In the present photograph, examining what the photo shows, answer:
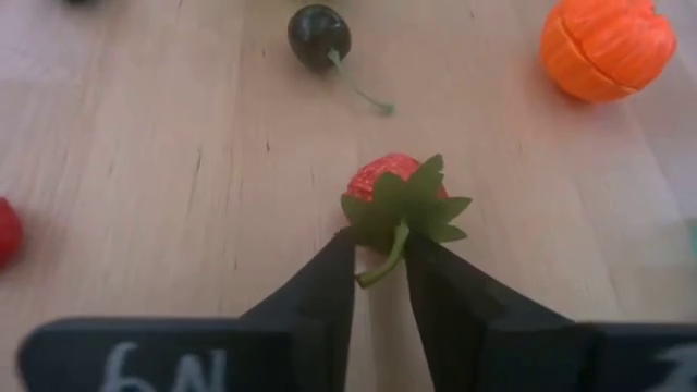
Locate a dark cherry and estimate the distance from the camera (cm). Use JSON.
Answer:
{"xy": [318, 34], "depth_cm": 13.6}

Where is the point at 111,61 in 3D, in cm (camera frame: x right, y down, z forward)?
(-9.3, -5.2, 13.8)

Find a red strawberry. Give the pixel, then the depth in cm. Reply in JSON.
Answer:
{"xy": [383, 180], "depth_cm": 10.2}

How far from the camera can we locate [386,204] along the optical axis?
0.105 m

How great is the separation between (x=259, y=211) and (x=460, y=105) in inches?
3.99

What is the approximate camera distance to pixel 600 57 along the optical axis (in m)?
0.143

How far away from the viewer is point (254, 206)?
0.122 m

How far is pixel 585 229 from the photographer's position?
0.142 m

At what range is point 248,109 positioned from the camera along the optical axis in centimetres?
14.0

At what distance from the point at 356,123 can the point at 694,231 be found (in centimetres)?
15.3

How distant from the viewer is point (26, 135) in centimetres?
11.9

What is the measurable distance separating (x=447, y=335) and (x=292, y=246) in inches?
2.34

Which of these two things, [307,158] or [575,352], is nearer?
[575,352]

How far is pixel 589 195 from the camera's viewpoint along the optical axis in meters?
0.151

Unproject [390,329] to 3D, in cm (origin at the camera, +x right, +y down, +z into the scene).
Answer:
(1.4, 4.3, 11.1)

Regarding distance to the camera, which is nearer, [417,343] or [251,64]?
[417,343]

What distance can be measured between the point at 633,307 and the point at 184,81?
192 millimetres

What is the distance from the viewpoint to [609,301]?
0.129 m
